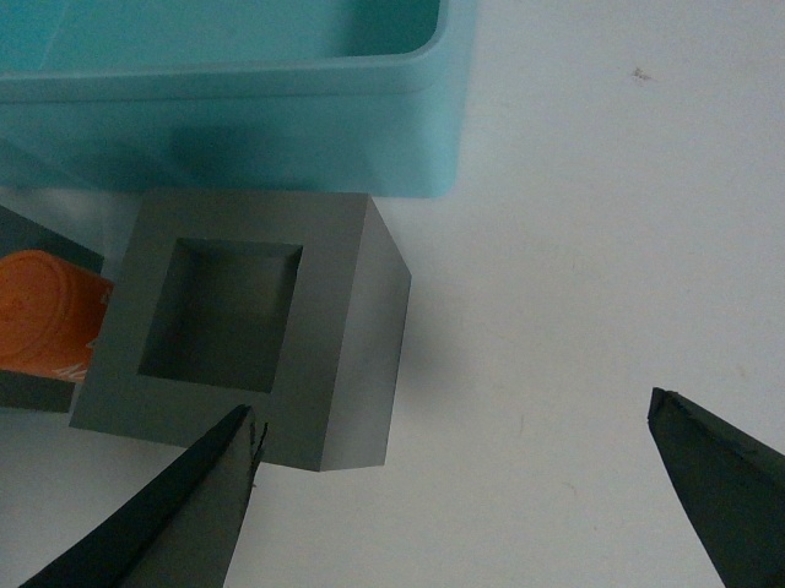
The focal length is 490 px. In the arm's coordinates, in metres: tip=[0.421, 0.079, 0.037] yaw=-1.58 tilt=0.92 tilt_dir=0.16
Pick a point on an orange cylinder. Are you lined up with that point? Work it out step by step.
Orange cylinder: pixel (53, 300)
Where the gripper would land if lowered straight down: (469, 454)
Error right in the picture ≈ -0.152 m
Error up in the picture ≈ 0.052 m
Picture right, in the arm's axes = (cos(yaw), sin(yaw)) = (cos(-1.58), sin(-1.58)) = (-0.009, -1.000)
Picture up, in the arm's axes = (-sin(yaw), cos(yaw)) = (1.000, -0.009)
Move = error right * picture right + error up * picture up = -0.152 * (-0.009, -1.000) + 0.052 * (1.000, -0.009) = (0.053, 0.152) m
Goal = tip + move = (0.421, 0.079) + (0.053, 0.152) = (0.474, 0.231) m
Distance to move = sqrt(0.053^2 + 0.152^2) = 0.161 m
Lined up (within 0.02 m)? 0.161 >= 0.02, so no
